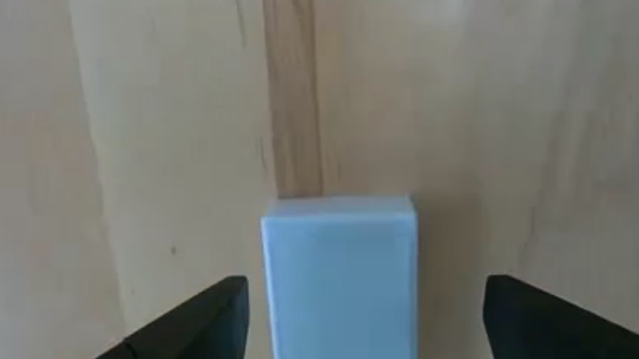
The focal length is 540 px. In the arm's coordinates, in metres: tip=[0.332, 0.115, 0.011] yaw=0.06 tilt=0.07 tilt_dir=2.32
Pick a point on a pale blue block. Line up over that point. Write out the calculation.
Pale blue block: pixel (341, 318)
Spot straight below the gripper: (368, 270)
Offset right in the picture: about -0.007 m
Offset up in the picture: about -0.013 m
Picture right, in the arm's axes = (cos(yaw), sin(yaw)) = (cos(0.06), sin(0.06)) = (0.998, 0.060)
Picture up, in the arm's axes = (-sin(yaw), cos(yaw)) = (-0.060, 0.998)
Move = offset right * picture right + offset up * picture up = -0.007 * (0.998, 0.060) + (-0.013) * (-0.060, 0.998) = (-0.006, -0.013) m
New position = tip + move = (0.332, 0.115) + (-0.006, -0.013) = (0.326, 0.102) m
Distance to move = sqrt((-0.006)^2 + (-0.013)^2) = 0.014 m
Lined up before the move (within 0.02 m)? 0.014 < 0.02, so yes
